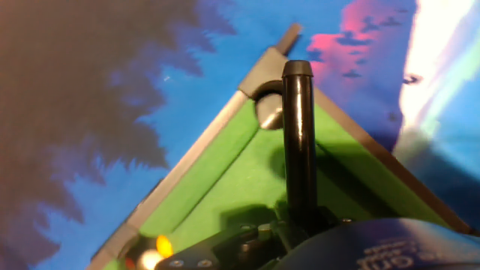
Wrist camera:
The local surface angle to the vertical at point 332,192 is 83 deg.
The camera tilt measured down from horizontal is 86 deg.
